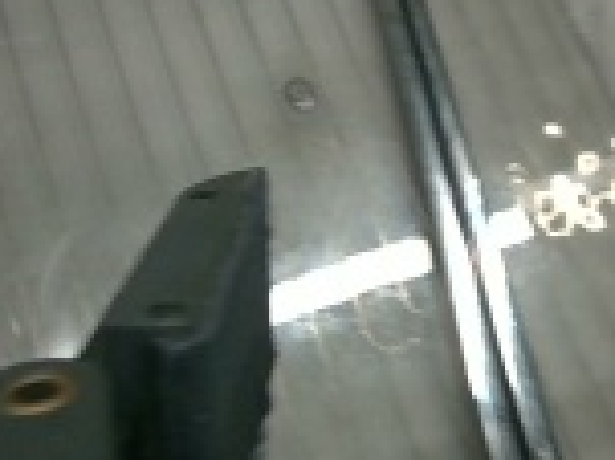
Quick one: depth of the point at x=405, y=83, in cm?
Answer:
around 20.2 cm
Give me the range from the camera to the point at x=63, y=421. Report lengths in cm.
Answer:
around 6.7 cm
I'd like the distance from the camera to the point at x=348, y=71. Report lengths in cm.
Answer:
around 20.2 cm
the depth at the point at x=120, y=274, in cm?
Answer:
around 18.1 cm
The point at x=604, y=124 — depth, in cm?
Answer:
around 20.3 cm
